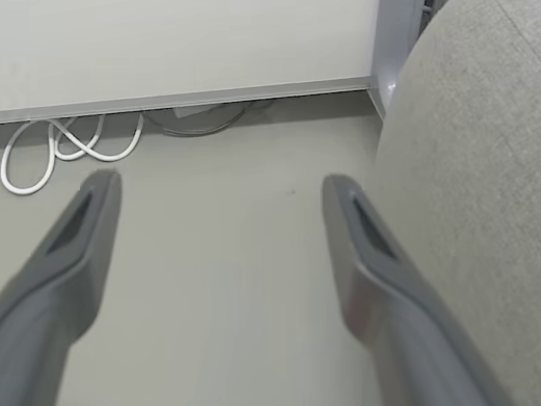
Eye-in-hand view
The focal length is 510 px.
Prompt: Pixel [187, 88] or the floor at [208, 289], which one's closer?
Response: the floor at [208, 289]

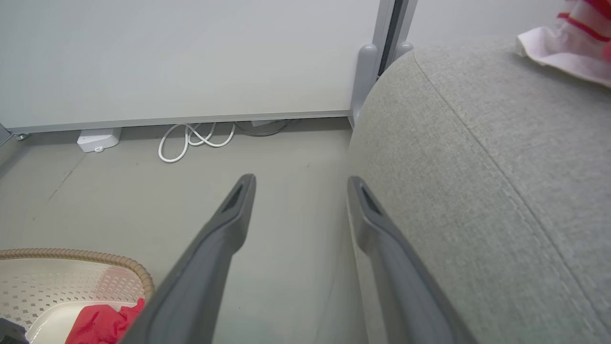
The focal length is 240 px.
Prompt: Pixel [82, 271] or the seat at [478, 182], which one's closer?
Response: the seat at [478, 182]

